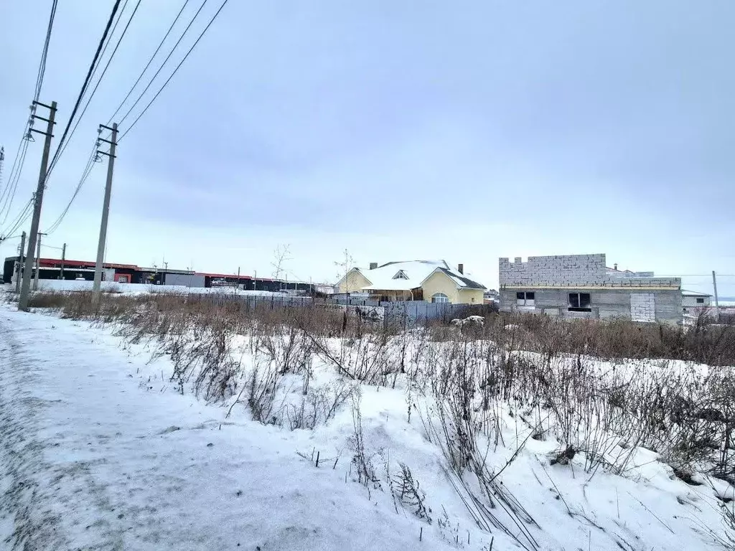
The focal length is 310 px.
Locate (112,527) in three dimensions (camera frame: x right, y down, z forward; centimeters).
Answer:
(-125, 123, 152)

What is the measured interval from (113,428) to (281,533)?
6.52 feet

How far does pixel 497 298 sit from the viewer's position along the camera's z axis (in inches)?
2366

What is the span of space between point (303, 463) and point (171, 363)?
4.00m

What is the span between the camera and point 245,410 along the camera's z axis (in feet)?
11.7

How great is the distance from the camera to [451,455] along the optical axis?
9.02ft

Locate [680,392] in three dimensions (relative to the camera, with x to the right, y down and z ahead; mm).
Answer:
(3938, 1466, 3920)

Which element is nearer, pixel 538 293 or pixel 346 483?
pixel 346 483

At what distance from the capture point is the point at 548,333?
8.84 metres

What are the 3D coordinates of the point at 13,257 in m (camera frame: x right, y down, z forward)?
(-55.44, -2.76, 48.91)

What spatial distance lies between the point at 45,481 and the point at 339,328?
712 cm

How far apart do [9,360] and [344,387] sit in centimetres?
527

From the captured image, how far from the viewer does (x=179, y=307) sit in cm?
1253

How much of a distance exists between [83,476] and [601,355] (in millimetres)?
9005

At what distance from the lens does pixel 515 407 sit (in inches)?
163

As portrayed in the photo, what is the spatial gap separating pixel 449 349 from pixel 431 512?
195 inches

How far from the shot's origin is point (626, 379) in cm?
536

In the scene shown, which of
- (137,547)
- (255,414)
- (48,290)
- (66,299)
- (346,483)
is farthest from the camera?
(48,290)

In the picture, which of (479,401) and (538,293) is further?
(538,293)

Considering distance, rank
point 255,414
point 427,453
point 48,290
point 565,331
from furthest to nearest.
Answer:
point 48,290 > point 565,331 > point 255,414 > point 427,453

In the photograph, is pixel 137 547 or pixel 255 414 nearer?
pixel 137 547

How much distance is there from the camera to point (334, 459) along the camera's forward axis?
8.50ft

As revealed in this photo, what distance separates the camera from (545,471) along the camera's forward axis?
9.19 ft
